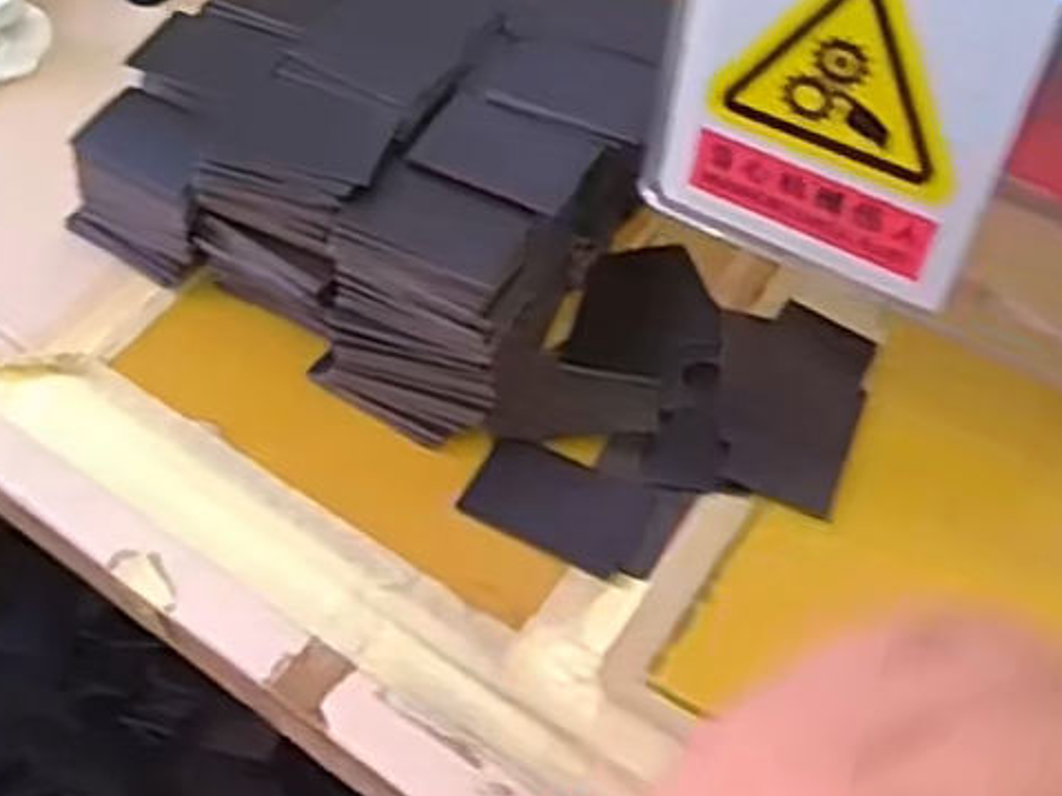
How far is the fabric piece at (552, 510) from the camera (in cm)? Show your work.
Opposite edges: (474, 473), (665, 545)
True size ≈ 6.5 cm
Size in pixels = √((665 − 474)² + (545 − 473)²) = 204 px
Focal length ≈ 1350 px
Depth = focal length × true size / size in pixels = 1350 × 6.5 / 204 = 43.0 cm
